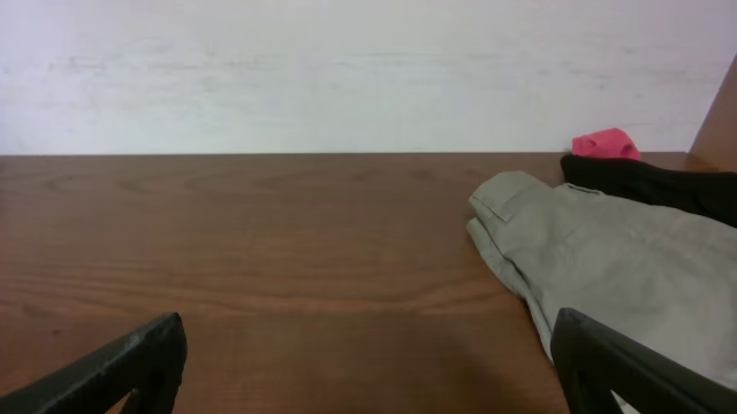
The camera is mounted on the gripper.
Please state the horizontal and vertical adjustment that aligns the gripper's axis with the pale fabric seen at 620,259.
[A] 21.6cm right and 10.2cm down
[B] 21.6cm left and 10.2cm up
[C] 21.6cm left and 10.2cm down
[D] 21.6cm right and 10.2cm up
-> A
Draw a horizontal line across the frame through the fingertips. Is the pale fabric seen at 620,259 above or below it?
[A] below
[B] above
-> B
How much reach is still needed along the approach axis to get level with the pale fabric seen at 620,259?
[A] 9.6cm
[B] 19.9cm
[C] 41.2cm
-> B
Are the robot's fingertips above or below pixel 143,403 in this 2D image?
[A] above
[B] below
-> A
